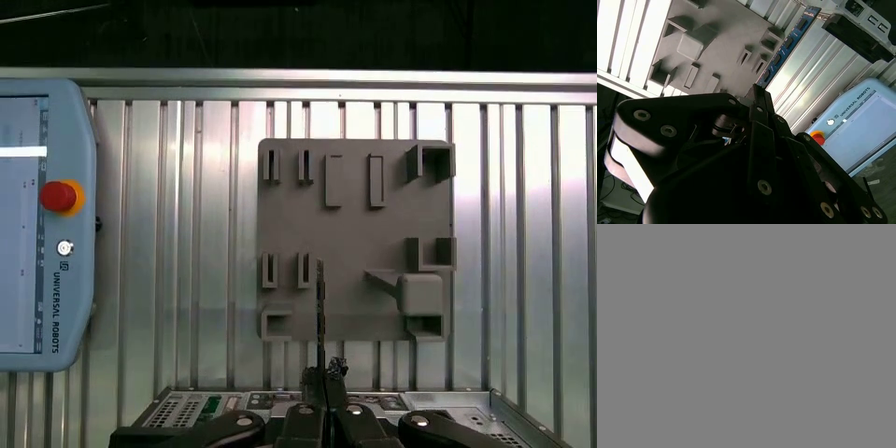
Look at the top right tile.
What is the depth value of the stick located at (789, 42)? Round it. About 17 centimeters
Give me the range from the camera to the spot at pixel (804, 67). Round it. About 39 centimeters
As seen in the photo, which lies farther from the camera: the spot at pixel (797, 156) or the spot at pixel (849, 73)? The spot at pixel (849, 73)
Compute the depth of the spot at pixel (691, 98) in camera coordinates. Round it. About 10 centimeters
How far apart, point to point, are the spot at pixel (804, 67) and the stick located at (789, 42)? Round it. About 24 centimeters
Seen from the camera, which is farther off, the spot at pixel (680, 177) or the spot at pixel (674, 60)? The spot at pixel (674, 60)
distance camera the spot at pixel (841, 79)
Round it. About 40 centimeters
